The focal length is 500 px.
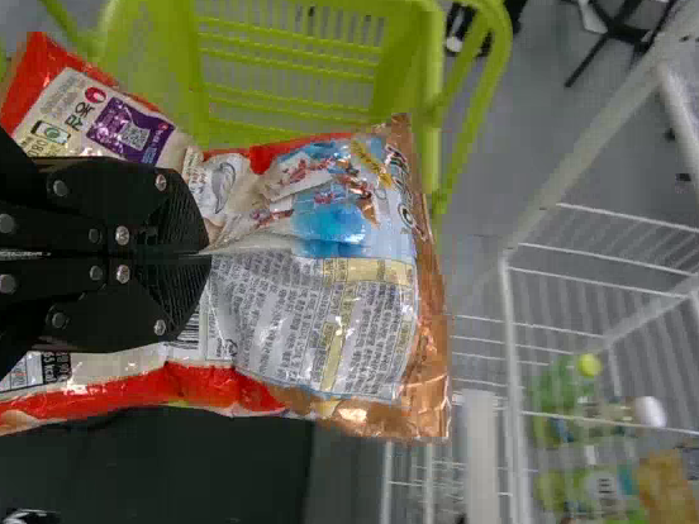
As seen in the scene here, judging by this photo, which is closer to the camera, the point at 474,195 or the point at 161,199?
the point at 161,199

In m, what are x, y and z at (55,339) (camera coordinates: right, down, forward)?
(-0.064, 0.017, 0.111)

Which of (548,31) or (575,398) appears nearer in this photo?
(575,398)

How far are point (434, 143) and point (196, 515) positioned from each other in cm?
62.3

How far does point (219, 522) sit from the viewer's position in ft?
2.29

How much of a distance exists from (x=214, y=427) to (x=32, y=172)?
708 mm

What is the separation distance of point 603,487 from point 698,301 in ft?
0.87

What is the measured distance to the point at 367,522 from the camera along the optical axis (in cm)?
101.1

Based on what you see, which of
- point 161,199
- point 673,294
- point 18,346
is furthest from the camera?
point 673,294

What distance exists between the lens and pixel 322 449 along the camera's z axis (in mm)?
1074

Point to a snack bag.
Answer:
[333,281]

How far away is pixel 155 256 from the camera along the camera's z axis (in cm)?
14.5

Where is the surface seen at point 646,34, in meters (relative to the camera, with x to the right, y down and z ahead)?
(1.336, -1.027, 2.138)

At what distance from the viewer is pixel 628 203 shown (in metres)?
1.67

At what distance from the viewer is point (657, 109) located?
1.95m

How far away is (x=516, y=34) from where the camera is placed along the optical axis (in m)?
2.04

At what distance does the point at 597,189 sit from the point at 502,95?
49.8 cm

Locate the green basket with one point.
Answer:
[294,29]

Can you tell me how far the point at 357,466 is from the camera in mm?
1065
